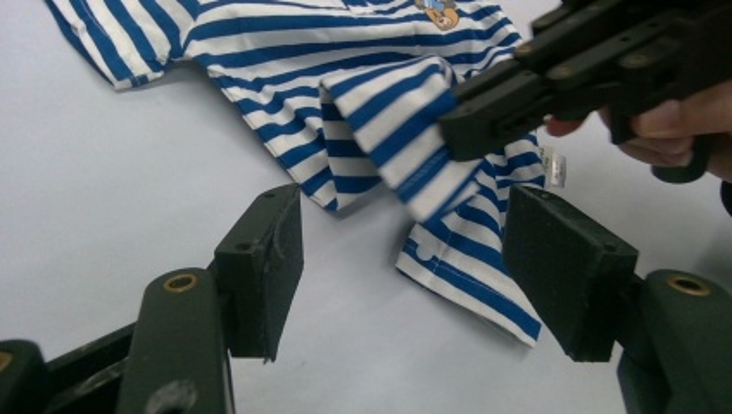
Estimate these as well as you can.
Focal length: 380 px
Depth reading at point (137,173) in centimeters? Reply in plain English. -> From where the picture was taken, point (137,173) is about 18.0 centimetres away.
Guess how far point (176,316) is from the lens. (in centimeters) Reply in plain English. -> The estimated depth of point (176,316) from the camera is 6.1 centimetres.
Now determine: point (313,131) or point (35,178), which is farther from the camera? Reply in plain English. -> Of point (313,131) and point (35,178), the one sitting further away is point (313,131).
